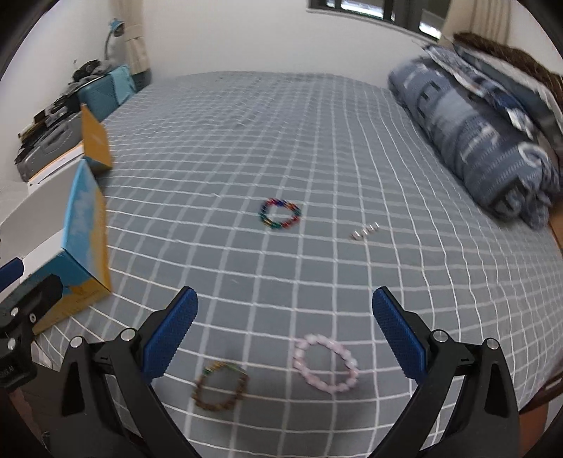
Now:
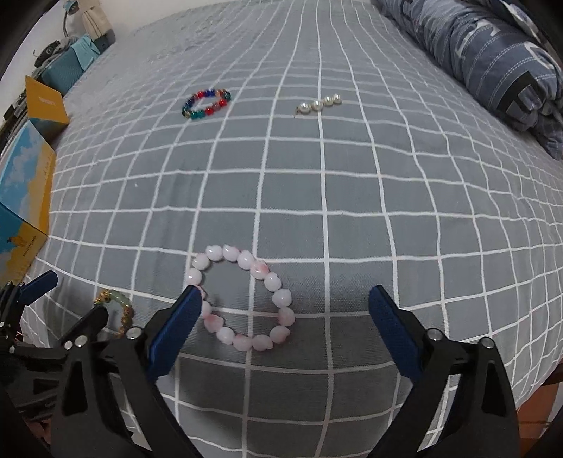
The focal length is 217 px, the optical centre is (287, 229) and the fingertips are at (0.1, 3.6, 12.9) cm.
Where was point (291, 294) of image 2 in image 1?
[356, 360]
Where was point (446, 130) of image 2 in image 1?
[445, 245]
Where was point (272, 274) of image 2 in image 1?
[346, 351]
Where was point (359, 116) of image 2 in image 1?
[390, 241]
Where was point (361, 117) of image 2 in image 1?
[391, 243]
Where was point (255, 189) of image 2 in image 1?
[331, 298]
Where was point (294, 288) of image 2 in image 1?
[357, 357]
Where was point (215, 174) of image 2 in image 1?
[303, 284]
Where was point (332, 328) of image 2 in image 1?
[378, 377]
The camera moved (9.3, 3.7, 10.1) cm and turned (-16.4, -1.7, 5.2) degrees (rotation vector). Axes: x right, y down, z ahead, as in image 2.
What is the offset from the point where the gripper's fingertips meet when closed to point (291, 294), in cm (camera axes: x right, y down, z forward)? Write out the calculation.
Match in image 1: (356, 360)
Lens distortion: too large to triangulate
Depth by eye ≈ 13.5 cm
Right of the camera ≈ 0.3 cm
Down from the camera ≈ 4.2 cm
Offset = (right, down, depth) - fingertips = (0.3, 4.2, 13.5) - (0.1, 3.6, 12.9) = (0.2, 0.6, 0.6) cm
Would closing now pinch that exact spot? yes
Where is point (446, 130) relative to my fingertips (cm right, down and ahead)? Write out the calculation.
Match in image 1: (445, 245)
Lens distortion: too large to triangulate
Depth by eye ≈ 19.0 cm
Right of the camera ≈ 19.2 cm
Down from the camera ≈ -12.0 cm
Offset = (right, down, depth) - fingertips = (19.2, -12.0, 19.0) - (0.1, 3.6, 12.9) = (19.1, -15.6, 6.1) cm
Would closing now pinch that exact spot? no
